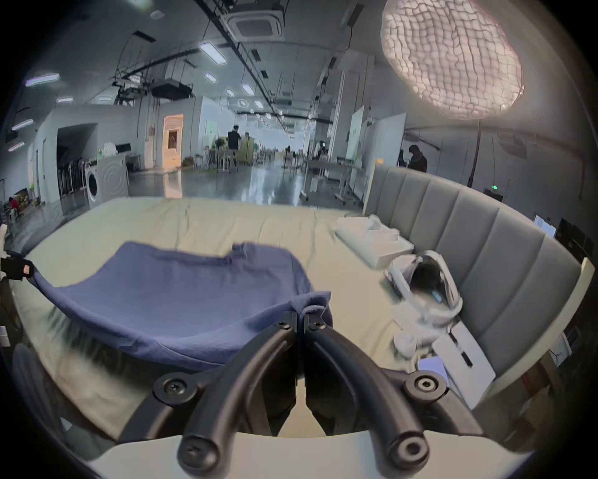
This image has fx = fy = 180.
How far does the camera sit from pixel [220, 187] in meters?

The estimated depth of pixel [220, 187] from the camera is 3.37 m.

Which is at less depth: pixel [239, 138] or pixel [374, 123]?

Of pixel [239, 138] and pixel [374, 123], nearest the camera position is pixel [374, 123].

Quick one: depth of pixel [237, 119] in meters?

The depth of pixel [237, 119] is 5.93 m.

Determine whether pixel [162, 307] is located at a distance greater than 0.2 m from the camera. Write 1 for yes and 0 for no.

1

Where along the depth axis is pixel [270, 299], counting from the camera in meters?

Pixel [270, 299] has a depth from the camera of 0.39 m.

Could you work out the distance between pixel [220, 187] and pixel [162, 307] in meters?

The direct distance between pixel [220, 187] and pixel [162, 307] works out to 3.56 m.

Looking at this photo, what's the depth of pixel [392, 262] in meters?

Pixel [392, 262] appears at a camera distance of 0.50 m.

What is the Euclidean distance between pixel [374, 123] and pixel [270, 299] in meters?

Going straight from pixel [374, 123] to pixel [270, 299] covers 4.03 m.

